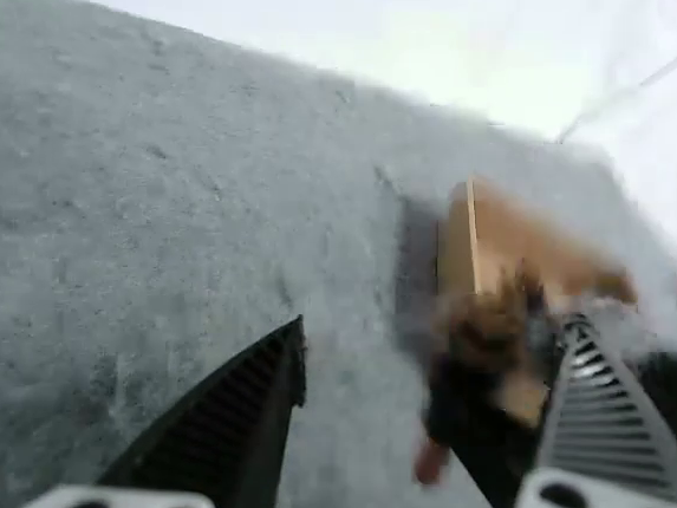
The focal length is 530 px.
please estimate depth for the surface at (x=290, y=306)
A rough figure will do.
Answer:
about 277 mm
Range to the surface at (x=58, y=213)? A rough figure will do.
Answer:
about 247 mm
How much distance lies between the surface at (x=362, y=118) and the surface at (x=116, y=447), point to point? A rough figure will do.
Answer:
about 338 mm
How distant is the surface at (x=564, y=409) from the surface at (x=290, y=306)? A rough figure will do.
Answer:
about 195 mm
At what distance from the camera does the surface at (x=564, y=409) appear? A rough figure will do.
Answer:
about 92 mm
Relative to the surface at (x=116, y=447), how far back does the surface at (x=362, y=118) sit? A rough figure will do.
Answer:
about 264 mm
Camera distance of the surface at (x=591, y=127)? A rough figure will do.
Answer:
about 692 mm
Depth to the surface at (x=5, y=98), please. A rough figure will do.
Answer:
about 280 mm
